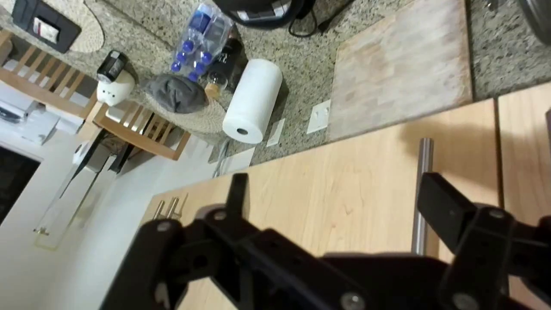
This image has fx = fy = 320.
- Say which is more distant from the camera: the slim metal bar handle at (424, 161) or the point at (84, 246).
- the point at (84, 246)
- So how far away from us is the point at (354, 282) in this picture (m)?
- 0.08 m
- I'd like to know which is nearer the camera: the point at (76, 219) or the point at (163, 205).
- the point at (163, 205)
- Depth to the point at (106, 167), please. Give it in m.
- 3.52 m
